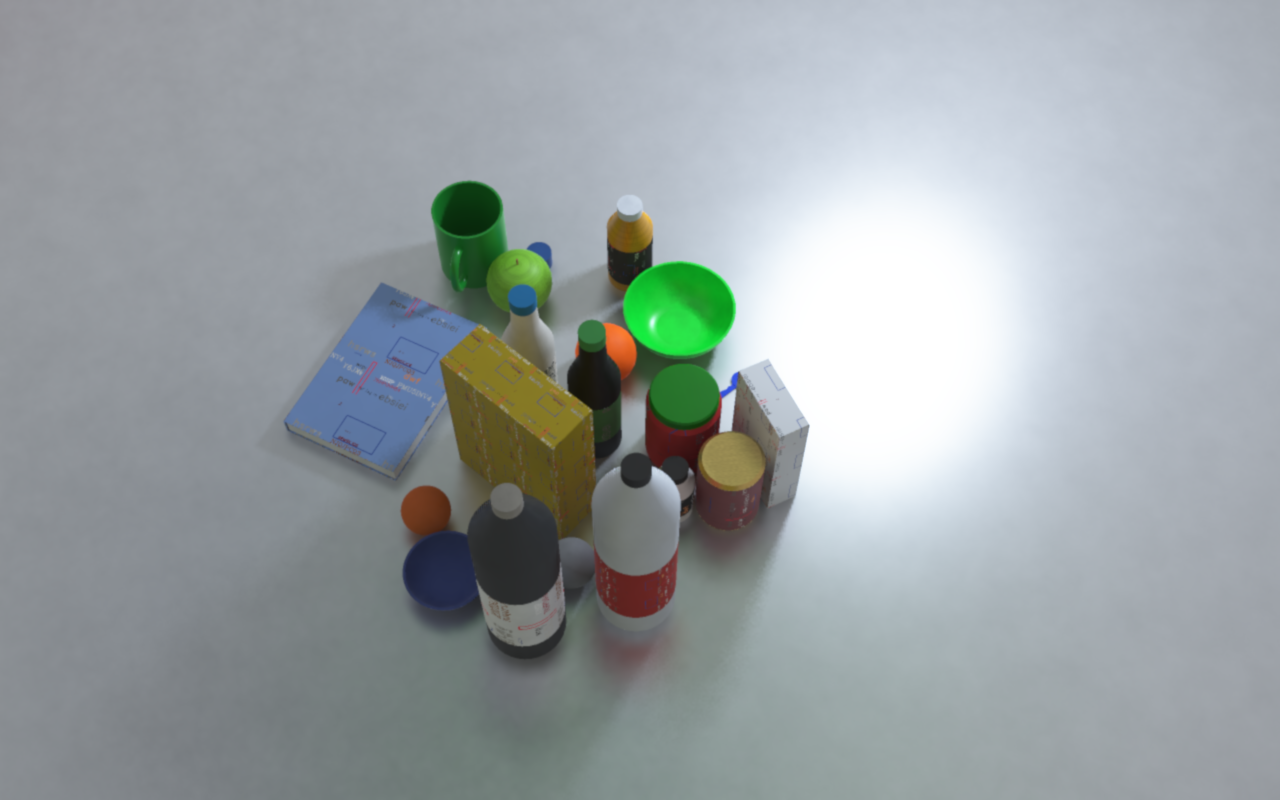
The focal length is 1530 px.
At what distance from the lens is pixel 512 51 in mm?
2112

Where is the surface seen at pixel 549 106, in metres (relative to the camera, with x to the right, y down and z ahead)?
(-0.122, -0.396, 2.063)

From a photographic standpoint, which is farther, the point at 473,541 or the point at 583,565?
the point at 583,565

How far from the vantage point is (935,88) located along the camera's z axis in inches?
81.93

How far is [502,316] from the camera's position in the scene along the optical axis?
189.5 cm

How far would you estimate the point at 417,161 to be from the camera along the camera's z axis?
2.02 m

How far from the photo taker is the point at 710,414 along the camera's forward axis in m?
1.69

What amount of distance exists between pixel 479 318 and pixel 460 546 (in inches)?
12.44

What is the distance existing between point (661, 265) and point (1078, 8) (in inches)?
29.94

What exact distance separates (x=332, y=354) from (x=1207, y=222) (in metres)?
1.12

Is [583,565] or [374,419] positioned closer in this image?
[583,565]

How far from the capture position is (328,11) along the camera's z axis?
2148 millimetres

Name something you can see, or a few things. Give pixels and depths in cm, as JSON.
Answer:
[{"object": "bottle", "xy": [628, 242], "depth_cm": 182.5}, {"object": "can", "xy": [729, 480], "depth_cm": 166.0}]

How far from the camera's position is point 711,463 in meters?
1.67

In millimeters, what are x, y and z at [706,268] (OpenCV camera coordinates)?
(81, -161, 1873)

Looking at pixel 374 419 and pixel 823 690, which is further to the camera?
pixel 374 419

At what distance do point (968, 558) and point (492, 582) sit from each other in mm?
568

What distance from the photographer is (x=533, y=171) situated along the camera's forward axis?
2008 mm
